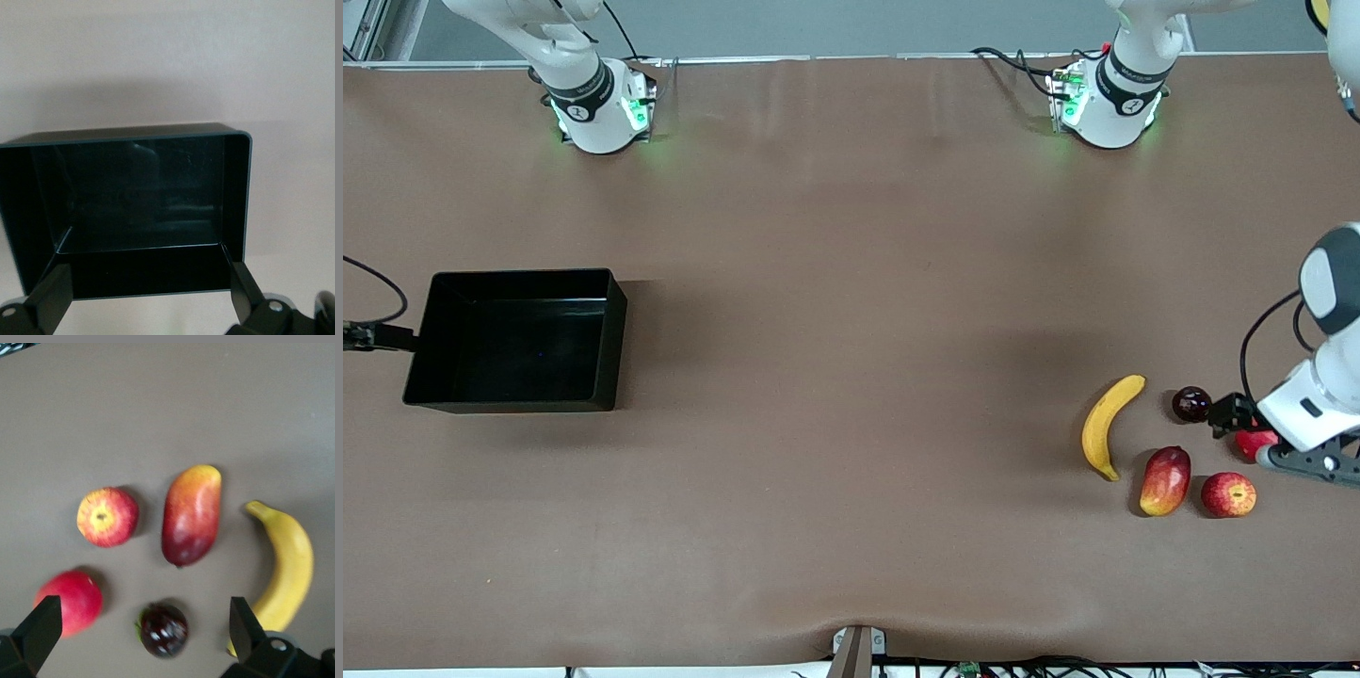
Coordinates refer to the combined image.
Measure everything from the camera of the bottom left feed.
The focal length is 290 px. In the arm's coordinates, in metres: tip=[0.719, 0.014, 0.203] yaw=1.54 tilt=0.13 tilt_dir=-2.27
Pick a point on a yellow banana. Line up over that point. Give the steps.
Yellow banana: pixel (287, 574)
Where the gripper would land: (170, 556)
Offset right in the picture: about 0.133 m
Offset up in the picture: about -0.023 m
Picture right, in the arm's axes = (cos(yaw), sin(yaw)) = (cos(1.54), sin(1.54)) = (0.031, 1.000)
Picture up, in the arm's axes = (-sin(yaw), cos(yaw)) = (-1.000, 0.031)
Move = offset right * picture right + offset up * picture up = 0.133 * (0.031, 1.000) + (-0.023) * (-1.000, 0.031) = (0.027, 0.132) m
Target = tip + move = (0.719, 0.014) + (0.027, 0.132) = (0.746, 0.146) m
Distance to move = sqrt(0.027^2 + 0.132^2) = 0.135 m
Already lined up (within 0.02 m)? 0.135 >= 0.02, so no
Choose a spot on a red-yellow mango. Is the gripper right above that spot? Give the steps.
Red-yellow mango: pixel (191, 514)
Where the gripper would land: (170, 556)
Offset right in the picture: about 0.025 m
Offset up in the picture: about 0.049 m
Picture right, in the arm's axes = (cos(yaw), sin(yaw)) = (cos(1.54), sin(1.54)) = (0.031, 1.000)
Picture up, in the arm's axes = (-sin(yaw), cos(yaw)) = (-1.000, 0.031)
Move = offset right * picture right + offset up * picture up = 0.025 * (0.031, 1.000) + 0.049 * (-1.000, 0.031) = (-0.048, 0.027) m
Target = tip + move = (0.719, 0.014) + (-0.048, 0.027) = (0.671, 0.041) m
Distance to move = sqrt((-0.048)^2 + 0.027^2) = 0.055 m
Lined up (within 0.02 m)? 0.055 >= 0.02, so no
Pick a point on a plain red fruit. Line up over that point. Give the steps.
Plain red fruit: pixel (72, 602)
Where the gripper would land: (170, 556)
Offset right in the picture: about -0.113 m
Offset up in the picture: about -0.049 m
Picture right, in the arm's axes = (cos(yaw), sin(yaw)) = (cos(1.54), sin(1.54)) = (0.031, 1.000)
Picture up, in the arm's axes = (-sin(yaw), cos(yaw)) = (-1.000, 0.031)
Move = offset right * picture right + offset up * picture up = -0.113 * (0.031, 1.000) + (-0.049) * (-1.000, 0.031) = (0.045, -0.115) m
Target = tip + move = (0.719, 0.014) + (0.045, -0.115) = (0.764, -0.101) m
Distance to move = sqrt(0.045^2 + (-0.115)^2) = 0.123 m
Already lined up (within 0.02 m)? 0.123 >= 0.02, so no
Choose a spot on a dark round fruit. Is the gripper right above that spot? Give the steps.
Dark round fruit: pixel (163, 629)
Where the gripper would land: (170, 556)
Offset right in the picture: about -0.010 m
Offset up in the picture: about -0.083 m
Picture right, in the arm's axes = (cos(yaw), sin(yaw)) = (cos(1.54), sin(1.54)) = (0.031, 1.000)
Picture up, in the arm's axes = (-sin(yaw), cos(yaw)) = (-1.000, 0.031)
Move = offset right * picture right + offset up * picture up = -0.010 * (0.031, 1.000) + (-0.083) * (-1.000, 0.031) = (0.083, -0.013) m
Target = tip + move = (0.719, 0.014) + (0.083, -0.013) = (0.802, 0.001) m
Distance to move = sqrt(0.083^2 + (-0.013)^2) = 0.084 m
Lined up (within 0.02 m)? 0.084 >= 0.02, so no
